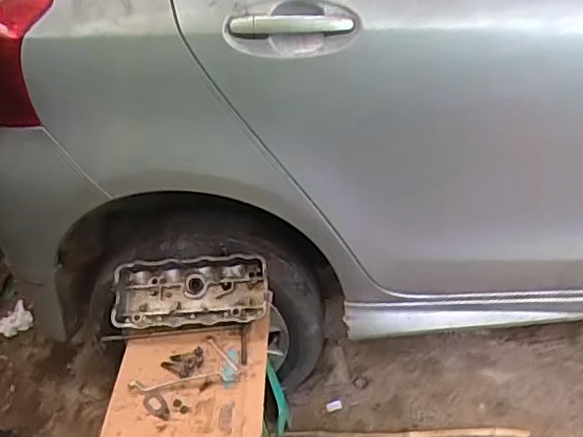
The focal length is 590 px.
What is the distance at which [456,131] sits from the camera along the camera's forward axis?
1.184m

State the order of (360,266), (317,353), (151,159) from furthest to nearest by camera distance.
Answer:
(317,353) → (360,266) → (151,159)

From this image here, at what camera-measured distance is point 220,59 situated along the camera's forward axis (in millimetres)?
1019

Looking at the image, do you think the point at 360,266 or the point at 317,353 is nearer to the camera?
the point at 360,266

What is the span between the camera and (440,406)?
5.110 ft

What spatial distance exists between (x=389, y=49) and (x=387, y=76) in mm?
70

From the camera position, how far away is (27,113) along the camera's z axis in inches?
43.72

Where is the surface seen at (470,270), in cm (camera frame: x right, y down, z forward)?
(38.8, 11.3, 128.1)

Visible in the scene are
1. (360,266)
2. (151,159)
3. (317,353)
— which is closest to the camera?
(151,159)

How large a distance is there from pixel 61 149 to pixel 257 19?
44.8 centimetres

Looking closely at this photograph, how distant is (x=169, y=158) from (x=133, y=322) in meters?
0.367

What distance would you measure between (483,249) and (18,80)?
0.988m

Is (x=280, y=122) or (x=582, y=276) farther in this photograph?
(x=582, y=276)

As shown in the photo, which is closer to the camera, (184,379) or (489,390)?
(184,379)

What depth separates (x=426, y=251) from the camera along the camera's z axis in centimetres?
125.3

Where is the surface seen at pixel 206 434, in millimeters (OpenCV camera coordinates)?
(-147, 373, 1022)

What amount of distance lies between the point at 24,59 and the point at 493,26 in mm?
831

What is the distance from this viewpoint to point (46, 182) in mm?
1174

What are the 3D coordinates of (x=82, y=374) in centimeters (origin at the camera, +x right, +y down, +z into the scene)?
(-57.6, 43.0, 163.4)

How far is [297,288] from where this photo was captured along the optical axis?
53.43 inches

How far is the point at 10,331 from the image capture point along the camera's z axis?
1739 millimetres

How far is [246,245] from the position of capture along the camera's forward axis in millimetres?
1272

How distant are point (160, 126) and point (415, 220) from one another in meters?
0.557
